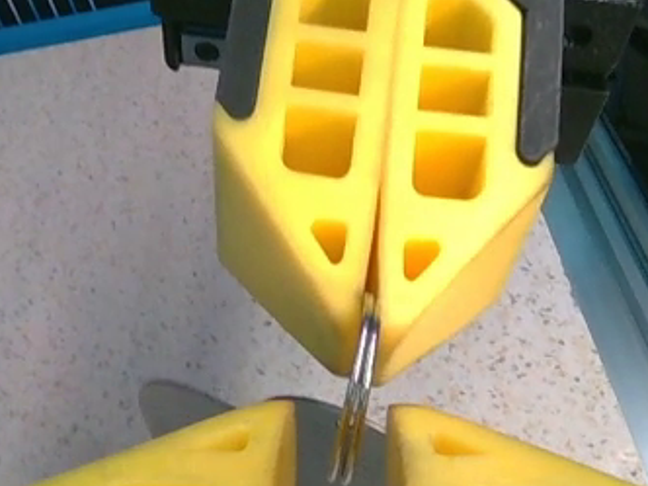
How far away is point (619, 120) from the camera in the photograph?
0.429m

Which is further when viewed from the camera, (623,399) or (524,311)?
(524,311)

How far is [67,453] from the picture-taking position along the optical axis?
0.362 m

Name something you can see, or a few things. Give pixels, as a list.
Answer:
- keyring [367, 344]

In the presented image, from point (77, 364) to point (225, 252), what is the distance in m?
0.305

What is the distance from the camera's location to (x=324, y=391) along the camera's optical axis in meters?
0.361

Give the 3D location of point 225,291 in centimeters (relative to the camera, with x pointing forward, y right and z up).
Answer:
(41.4, -5.3, -2.6)

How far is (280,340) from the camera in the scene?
1.263 feet

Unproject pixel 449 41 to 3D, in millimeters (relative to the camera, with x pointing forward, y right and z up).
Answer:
(120, 20, 32)

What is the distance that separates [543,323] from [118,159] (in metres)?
0.301

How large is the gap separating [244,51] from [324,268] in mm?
35

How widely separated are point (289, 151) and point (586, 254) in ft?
1.024

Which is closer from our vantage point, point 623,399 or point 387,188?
point 387,188

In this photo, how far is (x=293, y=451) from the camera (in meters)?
0.092

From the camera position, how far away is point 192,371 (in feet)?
1.250

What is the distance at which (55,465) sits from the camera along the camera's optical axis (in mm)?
360

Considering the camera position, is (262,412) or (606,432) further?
(606,432)

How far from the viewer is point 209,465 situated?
0.077 metres
